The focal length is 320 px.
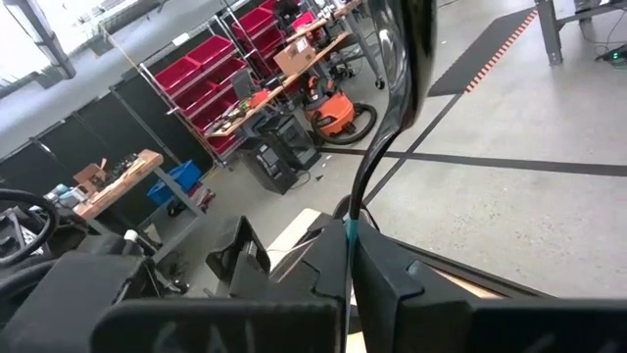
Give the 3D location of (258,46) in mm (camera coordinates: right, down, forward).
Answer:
(-813, -1877, 4493)

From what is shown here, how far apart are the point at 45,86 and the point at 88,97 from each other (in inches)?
16.36

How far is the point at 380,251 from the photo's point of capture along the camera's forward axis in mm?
79

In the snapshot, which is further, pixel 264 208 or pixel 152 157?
pixel 264 208

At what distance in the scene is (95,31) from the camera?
12.503ft

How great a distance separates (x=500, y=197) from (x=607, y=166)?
1.503 feet

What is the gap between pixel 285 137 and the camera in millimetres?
3012

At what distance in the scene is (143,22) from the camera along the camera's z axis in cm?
408.5

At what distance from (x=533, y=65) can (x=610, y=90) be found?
0.727 meters

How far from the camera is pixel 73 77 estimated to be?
3639 mm

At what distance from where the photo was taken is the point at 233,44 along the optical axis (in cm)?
415.0

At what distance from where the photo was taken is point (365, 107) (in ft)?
11.118

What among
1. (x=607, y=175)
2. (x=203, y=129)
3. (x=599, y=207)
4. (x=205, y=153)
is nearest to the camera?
(x=599, y=207)

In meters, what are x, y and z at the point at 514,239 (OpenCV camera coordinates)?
(0.900, 0.278, 1.408)

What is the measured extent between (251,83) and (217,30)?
1476 millimetres

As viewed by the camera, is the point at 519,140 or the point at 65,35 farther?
the point at 65,35

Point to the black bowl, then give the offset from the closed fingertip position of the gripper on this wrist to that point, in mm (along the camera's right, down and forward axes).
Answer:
(404, 59), offset (11, -47, -34)

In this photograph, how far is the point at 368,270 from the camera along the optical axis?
76mm
